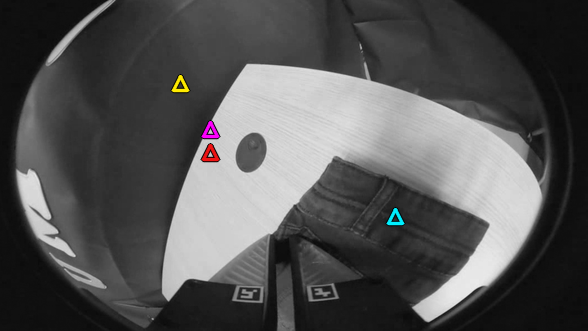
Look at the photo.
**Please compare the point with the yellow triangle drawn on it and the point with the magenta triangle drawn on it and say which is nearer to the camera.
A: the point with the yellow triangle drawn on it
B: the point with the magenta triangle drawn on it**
A

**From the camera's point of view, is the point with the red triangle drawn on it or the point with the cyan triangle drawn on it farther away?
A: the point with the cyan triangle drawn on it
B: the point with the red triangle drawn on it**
B

